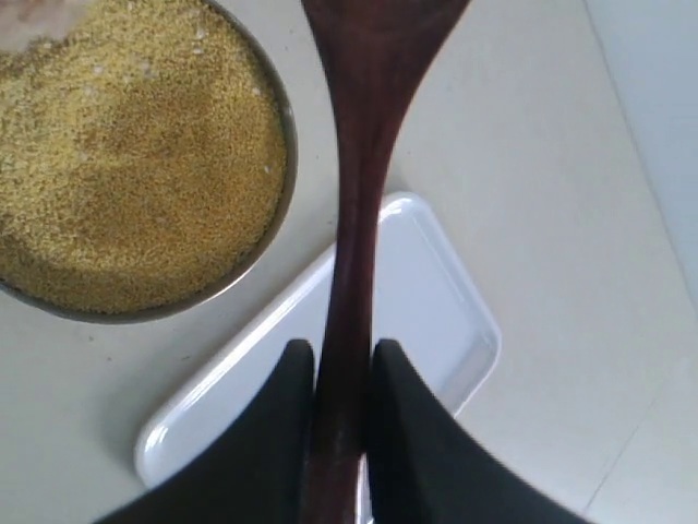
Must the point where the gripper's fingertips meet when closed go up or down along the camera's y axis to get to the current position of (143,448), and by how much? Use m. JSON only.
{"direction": "down", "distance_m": 0.091}

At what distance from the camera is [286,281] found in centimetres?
35.8

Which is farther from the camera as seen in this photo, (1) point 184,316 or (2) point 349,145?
(1) point 184,316

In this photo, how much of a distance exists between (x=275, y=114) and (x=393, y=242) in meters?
0.163

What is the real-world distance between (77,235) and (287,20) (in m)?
0.183

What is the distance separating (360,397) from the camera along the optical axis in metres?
0.102

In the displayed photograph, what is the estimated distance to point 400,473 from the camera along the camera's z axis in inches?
3.00

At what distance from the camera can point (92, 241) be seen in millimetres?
235

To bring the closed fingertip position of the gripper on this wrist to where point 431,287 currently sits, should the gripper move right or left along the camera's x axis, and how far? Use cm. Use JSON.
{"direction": "right", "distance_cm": 6.7}

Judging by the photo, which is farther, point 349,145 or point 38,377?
point 38,377

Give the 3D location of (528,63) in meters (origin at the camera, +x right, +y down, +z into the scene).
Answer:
(0.150, -0.145, 0.450)

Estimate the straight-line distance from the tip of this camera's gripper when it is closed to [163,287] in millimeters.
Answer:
161

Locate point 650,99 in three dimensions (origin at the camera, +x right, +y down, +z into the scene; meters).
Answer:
(0.280, -0.128, 0.501)

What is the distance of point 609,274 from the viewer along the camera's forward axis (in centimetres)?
55.4

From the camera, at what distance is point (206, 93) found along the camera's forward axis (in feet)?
0.827

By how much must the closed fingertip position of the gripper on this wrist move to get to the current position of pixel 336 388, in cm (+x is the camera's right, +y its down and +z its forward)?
(-0.2, -0.4, -2.0)

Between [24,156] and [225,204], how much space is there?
0.282ft

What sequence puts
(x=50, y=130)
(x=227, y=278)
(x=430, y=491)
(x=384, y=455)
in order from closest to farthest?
(x=430, y=491) < (x=384, y=455) < (x=50, y=130) < (x=227, y=278)

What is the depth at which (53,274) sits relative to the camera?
9.09 inches

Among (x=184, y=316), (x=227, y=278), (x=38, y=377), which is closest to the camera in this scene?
(x=227, y=278)

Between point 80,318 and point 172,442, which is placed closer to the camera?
point 80,318

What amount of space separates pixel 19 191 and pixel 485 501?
0.218 meters

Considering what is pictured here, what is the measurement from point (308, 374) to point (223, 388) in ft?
0.864

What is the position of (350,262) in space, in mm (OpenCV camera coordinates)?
(1, 4, 101)

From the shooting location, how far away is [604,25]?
0.480 meters

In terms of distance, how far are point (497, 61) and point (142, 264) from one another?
321 millimetres

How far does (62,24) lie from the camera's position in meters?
0.215
